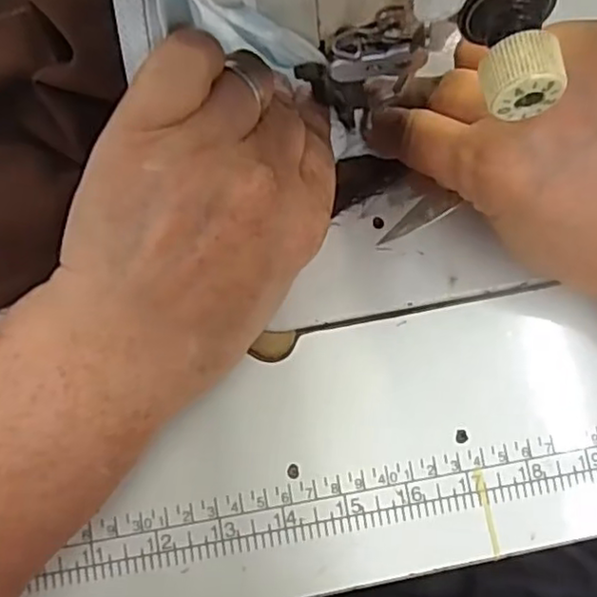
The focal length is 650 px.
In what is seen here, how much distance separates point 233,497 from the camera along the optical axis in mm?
258

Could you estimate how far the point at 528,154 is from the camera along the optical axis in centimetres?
21.0

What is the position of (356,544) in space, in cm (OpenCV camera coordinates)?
(2.3, 9.8, 24.7)

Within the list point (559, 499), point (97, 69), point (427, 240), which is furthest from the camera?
point (427, 240)

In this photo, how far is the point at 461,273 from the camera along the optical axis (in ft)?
0.899

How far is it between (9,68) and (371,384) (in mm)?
163

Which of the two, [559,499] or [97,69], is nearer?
[97,69]

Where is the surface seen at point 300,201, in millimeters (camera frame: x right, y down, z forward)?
(2, -31, 219)

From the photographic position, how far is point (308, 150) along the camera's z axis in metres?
0.241

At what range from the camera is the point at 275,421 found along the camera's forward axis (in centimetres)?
26.5

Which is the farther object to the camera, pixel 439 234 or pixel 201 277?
pixel 439 234

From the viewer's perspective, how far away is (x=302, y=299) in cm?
28.2

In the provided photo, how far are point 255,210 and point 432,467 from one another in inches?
4.84

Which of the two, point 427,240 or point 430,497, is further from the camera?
point 427,240

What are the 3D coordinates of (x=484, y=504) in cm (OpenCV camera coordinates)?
(7.5, 8.3, 24.4)

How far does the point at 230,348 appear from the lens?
23.5cm

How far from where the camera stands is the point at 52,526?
8.85 inches

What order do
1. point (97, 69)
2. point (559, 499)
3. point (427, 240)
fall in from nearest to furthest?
1. point (97, 69)
2. point (559, 499)
3. point (427, 240)

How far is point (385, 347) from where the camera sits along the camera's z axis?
0.266m

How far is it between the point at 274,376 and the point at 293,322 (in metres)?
0.025

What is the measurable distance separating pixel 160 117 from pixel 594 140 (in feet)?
0.453

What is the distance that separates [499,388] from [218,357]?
0.113 m

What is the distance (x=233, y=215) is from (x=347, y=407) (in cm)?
9.4
